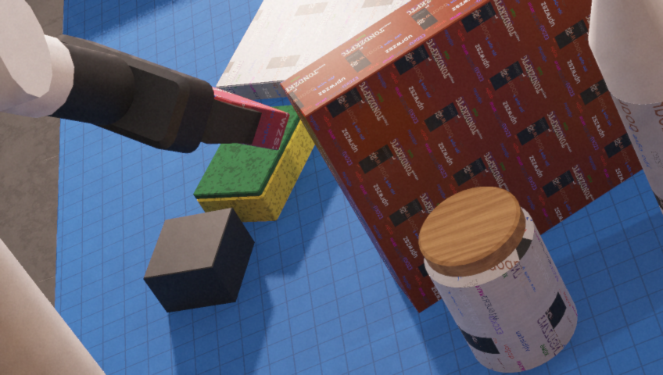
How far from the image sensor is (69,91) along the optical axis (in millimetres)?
1067

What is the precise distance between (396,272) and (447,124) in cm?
12.1

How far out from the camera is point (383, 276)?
1362 mm

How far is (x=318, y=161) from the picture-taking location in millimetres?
1504

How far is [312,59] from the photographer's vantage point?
5.196 ft

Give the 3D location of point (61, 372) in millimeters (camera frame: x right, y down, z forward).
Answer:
(-136, 93, 888)

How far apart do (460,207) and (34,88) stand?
0.331m

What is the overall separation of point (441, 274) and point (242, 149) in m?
0.360

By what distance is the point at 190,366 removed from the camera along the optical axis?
4.531ft

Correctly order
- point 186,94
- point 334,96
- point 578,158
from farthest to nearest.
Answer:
point 578,158 → point 334,96 → point 186,94

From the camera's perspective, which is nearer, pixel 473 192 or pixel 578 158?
pixel 473 192

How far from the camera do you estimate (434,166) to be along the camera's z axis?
125.2 cm

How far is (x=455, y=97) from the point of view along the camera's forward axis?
4.035 feet

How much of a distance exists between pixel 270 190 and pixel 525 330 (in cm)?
33.4

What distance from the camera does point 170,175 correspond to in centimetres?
158.2

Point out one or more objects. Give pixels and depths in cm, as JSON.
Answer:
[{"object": "sponge", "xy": [256, 174], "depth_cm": 146.3}, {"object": "jar", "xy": [497, 279], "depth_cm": 116.4}]

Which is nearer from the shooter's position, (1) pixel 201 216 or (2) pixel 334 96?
(2) pixel 334 96

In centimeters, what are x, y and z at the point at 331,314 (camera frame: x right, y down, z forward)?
(0.0, 9.8, 135.5)
